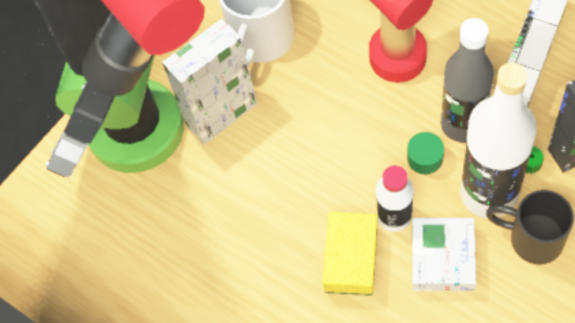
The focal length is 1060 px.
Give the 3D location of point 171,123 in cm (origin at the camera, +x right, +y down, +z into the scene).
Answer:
(-15.0, -5.0, 139.3)

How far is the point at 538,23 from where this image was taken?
1403 mm

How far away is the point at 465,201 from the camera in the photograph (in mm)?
1333

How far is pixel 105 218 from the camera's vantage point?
4.536ft

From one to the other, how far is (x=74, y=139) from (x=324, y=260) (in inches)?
16.04

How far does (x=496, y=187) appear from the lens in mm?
1244

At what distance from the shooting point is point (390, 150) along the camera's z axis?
1386mm

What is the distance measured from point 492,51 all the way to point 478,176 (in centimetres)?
26.8

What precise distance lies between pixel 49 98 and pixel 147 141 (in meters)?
1.202

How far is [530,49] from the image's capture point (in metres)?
1.387

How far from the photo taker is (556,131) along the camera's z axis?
1304mm

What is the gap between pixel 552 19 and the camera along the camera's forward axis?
55.26 inches

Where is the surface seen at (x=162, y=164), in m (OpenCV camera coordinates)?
(-0.161, 0.003, 1.408)
